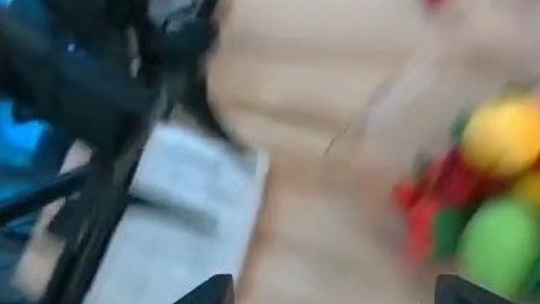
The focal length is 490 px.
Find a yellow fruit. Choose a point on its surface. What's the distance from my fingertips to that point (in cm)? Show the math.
Where the fingertips would meet: at (348, 294), depth ~ 10.9 cm
Yellow fruit: at (506, 134), depth ~ 30.1 cm
Forward = object depth - fingertip depth = 30.1 - 10.9 = 19.2 cm
Right of the fingertips ~ 11.7 cm
Down from the fingertips ~ -6.6 cm
Straight-line distance = sqrt(forward**2 + right**2 + down**2) = sqrt(19.2**2 + 11.7**2 + (-6.6)**2) = 23.4 cm
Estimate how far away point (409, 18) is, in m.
0.46
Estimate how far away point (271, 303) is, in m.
0.45
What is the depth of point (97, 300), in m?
0.53
